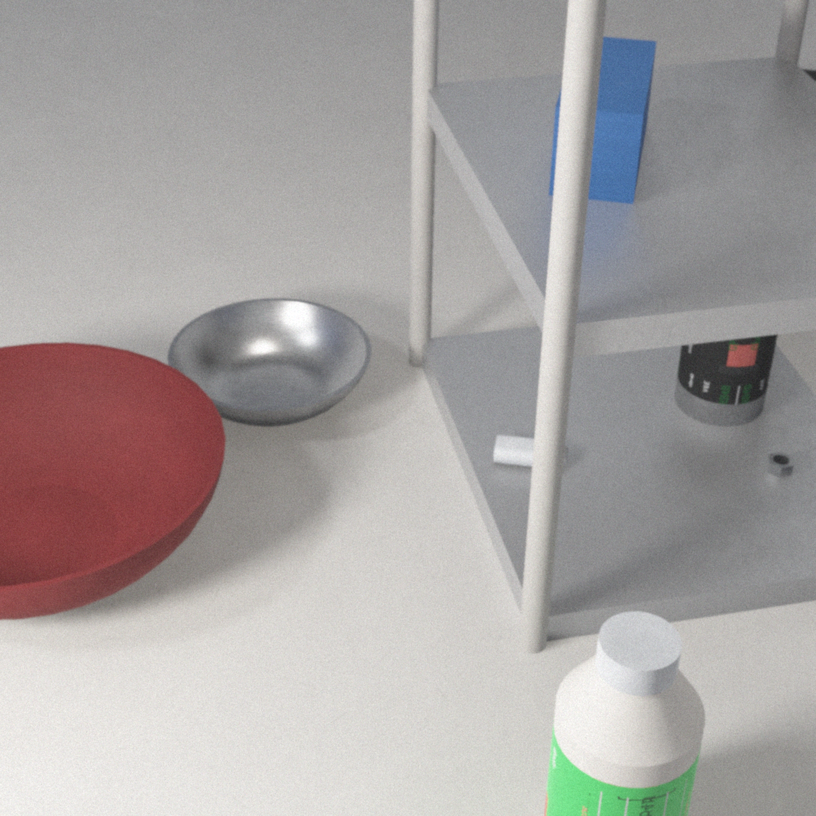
### Need to know how much deeper point (443, 24) is than the bowl at (272, 359). Round it. Answer in a sentence.
It's 18in deeper.

### Give me the range from the camera to the bottle at (626, 726). Round it. Answer in a sentence.
I'd say 21in.

### Quick one: depth of the nut at (780, 464)? Round it. Tell me briefly.
Roughly 30in.

### How far away from the viewer does point (62, 314) sit? Round it. Tell me briefly.
Somewhere near 36in.

### Point (315, 620) or point (401, 261), which one's closer? Answer in a sentence.
It's point (315, 620).

### Which object has the greater depth, point (631, 235) or point (682, 464)? Tell me briefly.
Point (682, 464), by depth.

### Where along the depth axis is point (755, 436), counting from the camera? Round it. Tell me briefly.
Approximately 31in.

### Distance from the bottle at (626, 726) to the nut at (780, 464)? Round it. Tell me briefly.
Best guess: 11in.

